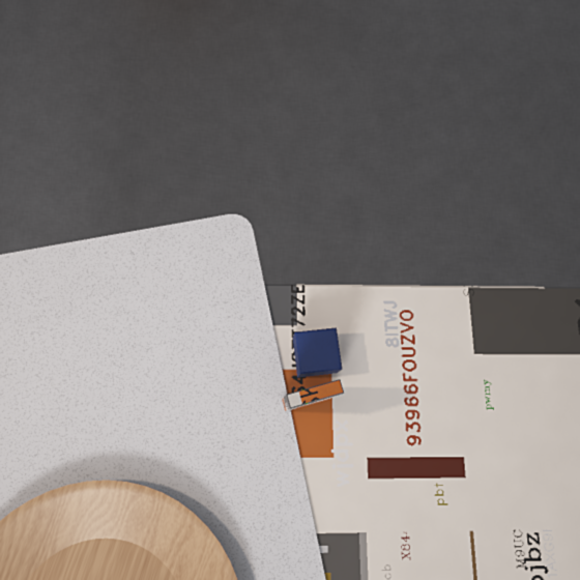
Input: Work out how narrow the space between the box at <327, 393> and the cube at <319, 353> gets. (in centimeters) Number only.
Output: 1.0
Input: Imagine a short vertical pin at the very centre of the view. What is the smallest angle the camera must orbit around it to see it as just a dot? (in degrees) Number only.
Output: 15
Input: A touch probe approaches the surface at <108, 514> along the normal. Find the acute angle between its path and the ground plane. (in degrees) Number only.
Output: 72
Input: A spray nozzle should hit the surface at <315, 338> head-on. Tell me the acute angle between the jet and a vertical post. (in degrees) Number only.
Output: 0
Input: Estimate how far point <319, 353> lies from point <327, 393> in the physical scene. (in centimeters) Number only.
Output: 5.5
